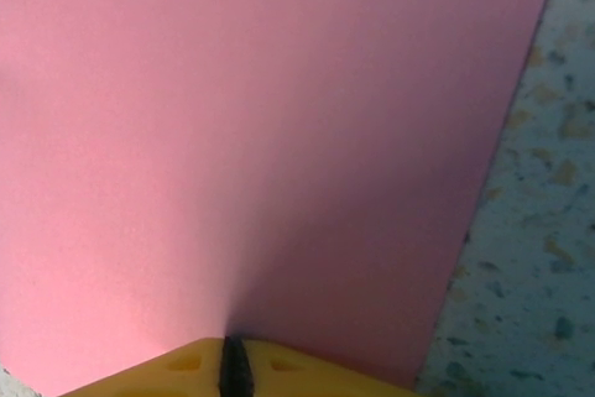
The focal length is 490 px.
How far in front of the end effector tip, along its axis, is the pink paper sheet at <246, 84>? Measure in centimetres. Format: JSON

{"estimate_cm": 0.5}

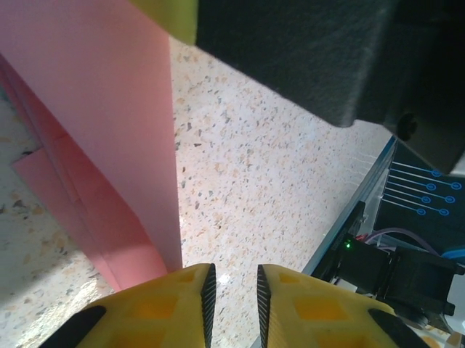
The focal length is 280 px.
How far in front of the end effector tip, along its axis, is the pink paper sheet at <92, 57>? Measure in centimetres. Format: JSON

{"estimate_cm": 1.6}

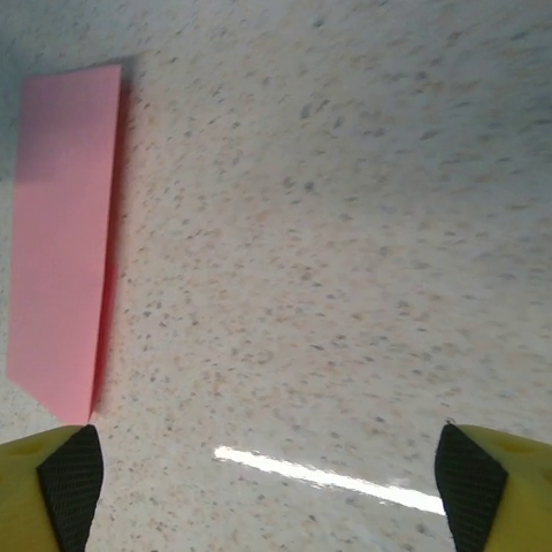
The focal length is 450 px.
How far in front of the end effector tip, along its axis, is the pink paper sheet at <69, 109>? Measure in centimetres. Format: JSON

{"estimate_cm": 21.2}

